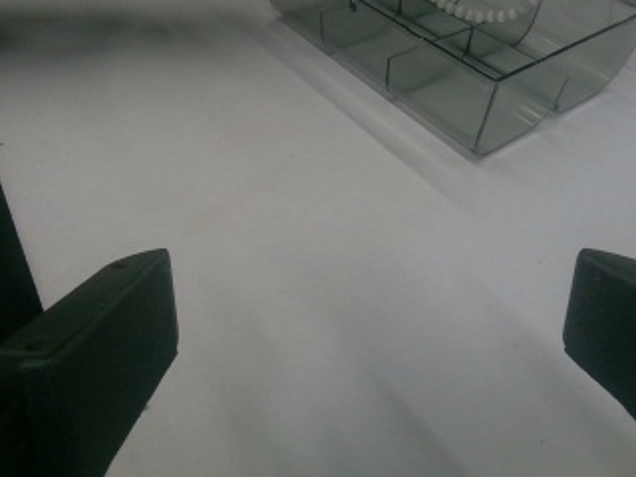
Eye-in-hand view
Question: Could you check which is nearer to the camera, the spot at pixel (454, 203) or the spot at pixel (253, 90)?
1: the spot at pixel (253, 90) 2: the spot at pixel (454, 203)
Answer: 2

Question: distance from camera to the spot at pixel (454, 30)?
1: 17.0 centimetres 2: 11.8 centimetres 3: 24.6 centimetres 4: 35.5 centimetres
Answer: 3

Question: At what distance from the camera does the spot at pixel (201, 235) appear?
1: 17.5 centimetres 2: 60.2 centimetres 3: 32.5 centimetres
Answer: 1

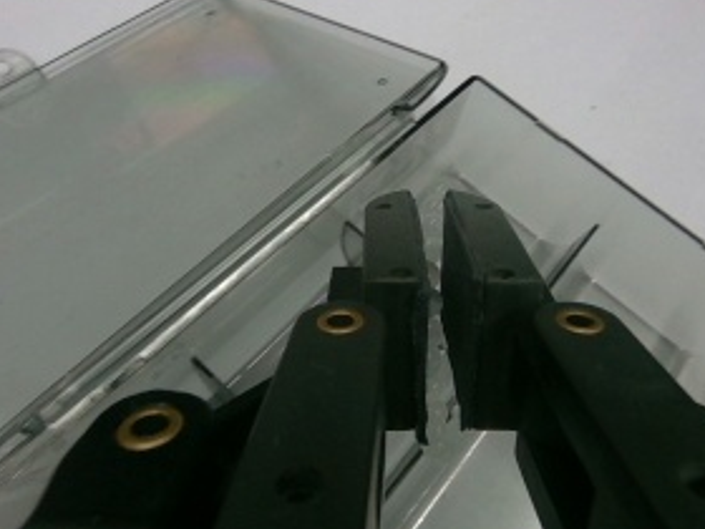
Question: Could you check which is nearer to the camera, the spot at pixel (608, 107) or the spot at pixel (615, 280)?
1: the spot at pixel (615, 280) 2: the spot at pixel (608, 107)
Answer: 1

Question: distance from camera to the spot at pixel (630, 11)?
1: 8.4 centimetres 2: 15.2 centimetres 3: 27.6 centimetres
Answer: 3

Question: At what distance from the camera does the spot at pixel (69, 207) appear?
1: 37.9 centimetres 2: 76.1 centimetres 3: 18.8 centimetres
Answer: 3

